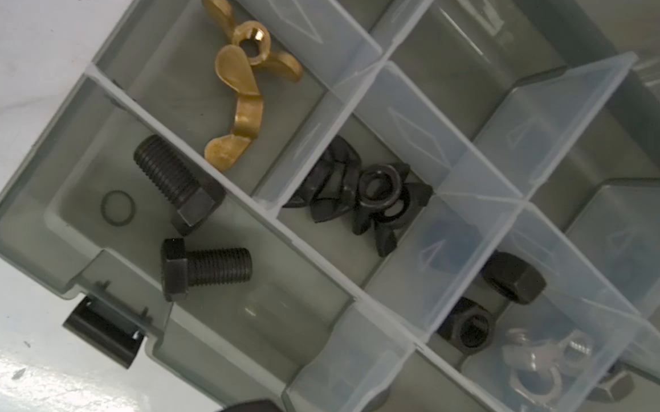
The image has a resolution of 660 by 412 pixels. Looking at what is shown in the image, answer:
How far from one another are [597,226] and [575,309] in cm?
4.9

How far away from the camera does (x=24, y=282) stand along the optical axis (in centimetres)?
15.1

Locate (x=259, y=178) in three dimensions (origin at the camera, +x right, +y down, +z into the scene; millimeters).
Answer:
(-36, -12, 185)

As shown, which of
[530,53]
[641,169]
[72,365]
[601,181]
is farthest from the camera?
[601,181]

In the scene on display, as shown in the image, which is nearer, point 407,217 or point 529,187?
point 529,187

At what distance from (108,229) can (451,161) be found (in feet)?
0.501

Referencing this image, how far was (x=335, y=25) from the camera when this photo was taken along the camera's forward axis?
0.474ft

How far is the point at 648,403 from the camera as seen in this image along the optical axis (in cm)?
23.1

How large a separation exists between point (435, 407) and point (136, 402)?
0.165 meters

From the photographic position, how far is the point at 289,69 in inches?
6.56

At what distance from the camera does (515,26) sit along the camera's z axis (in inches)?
7.68

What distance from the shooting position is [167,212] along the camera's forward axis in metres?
0.170

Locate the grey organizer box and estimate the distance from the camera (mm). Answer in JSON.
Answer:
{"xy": [21, 233], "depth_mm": 116}

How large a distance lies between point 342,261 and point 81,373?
141 mm

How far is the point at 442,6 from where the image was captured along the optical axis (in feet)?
0.678

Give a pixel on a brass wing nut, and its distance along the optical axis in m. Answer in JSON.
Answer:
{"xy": [241, 84], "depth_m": 0.165}

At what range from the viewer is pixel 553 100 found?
19.1 centimetres

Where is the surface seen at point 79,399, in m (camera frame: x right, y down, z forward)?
(-0.123, 0.089, 0.161)

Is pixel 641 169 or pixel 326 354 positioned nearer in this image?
pixel 326 354
